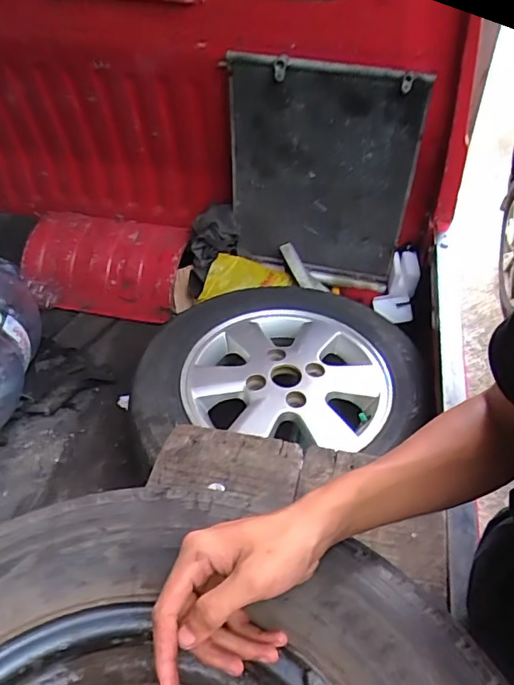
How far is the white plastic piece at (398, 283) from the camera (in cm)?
122.4
